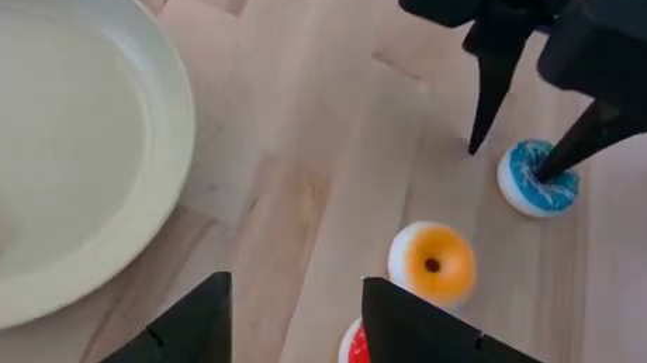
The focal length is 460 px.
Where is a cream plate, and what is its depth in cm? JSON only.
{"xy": [35, 55], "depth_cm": 24.0}
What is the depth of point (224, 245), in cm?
23.9
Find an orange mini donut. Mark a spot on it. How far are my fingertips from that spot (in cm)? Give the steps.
Where the fingertips would meet: pixel (305, 295), depth ≈ 11.0 cm
Orange mini donut: pixel (432, 266), depth ≈ 24.6 cm
Ahead = object depth - fingertip depth = 24.6 - 11.0 = 13.6 cm
Right of the fingertips ≈ 8.2 cm
Down from the fingertips ≈ 0.9 cm
Total distance = √(ahead² + right² + down²) = √(13.6² + 8.2² + 0.9²) = 15.9 cm
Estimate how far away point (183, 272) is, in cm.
23.0
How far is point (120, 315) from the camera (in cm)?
21.7
